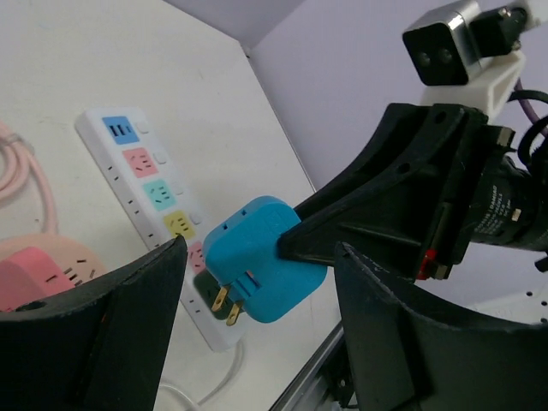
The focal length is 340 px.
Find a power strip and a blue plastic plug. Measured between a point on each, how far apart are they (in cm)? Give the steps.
Power strip: at (141, 175), depth ≈ 36.7 cm
Blue plastic plug: at (267, 284), depth ≈ 18.9 cm
Offset in the image plane ≈ 16.2 cm
Depth offset = 36.7 - 18.9 = 17.8 cm
Straight-line distance = √(offset in the image plane² + depth offset²) = √(16.2² + 17.8²) = 24.1 cm
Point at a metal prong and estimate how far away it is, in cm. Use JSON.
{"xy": [235, 312], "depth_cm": 19.2}
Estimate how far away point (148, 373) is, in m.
0.107
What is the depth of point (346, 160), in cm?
83.8
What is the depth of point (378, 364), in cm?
8.6
